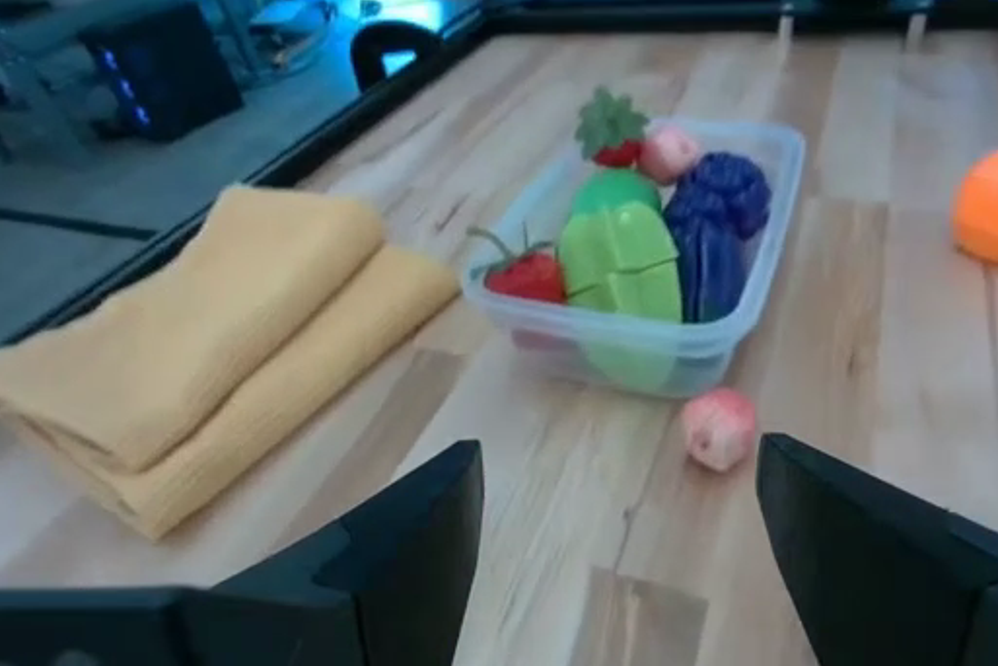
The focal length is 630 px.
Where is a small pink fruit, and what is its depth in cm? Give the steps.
Pixel: (718, 415)
Endpoints: (718, 388), (718, 470)
Size in the image = 470 − 388 = 82 px
Real size ≈ 3.0 cm
Depth = focal length × real size / size in the image = 630 × 3.0 / 82 = 23.0 cm
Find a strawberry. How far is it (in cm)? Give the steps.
Pixel: (611, 123)
Endpoints: (604, 166), (617, 97)
Size in the image = √((617 − 604)² + (166 − 97)²) = 70 px
Real size ≈ 3.5 cm
Depth = focal length × real size / size in the image = 630 × 3.5 / 70 = 31.5 cm
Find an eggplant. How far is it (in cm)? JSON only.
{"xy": [711, 248], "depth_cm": 28.0}
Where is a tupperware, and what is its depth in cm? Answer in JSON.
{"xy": [650, 357], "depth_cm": 24.1}
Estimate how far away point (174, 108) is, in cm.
294.0
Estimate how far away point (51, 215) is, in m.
2.479
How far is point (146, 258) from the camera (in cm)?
37.8
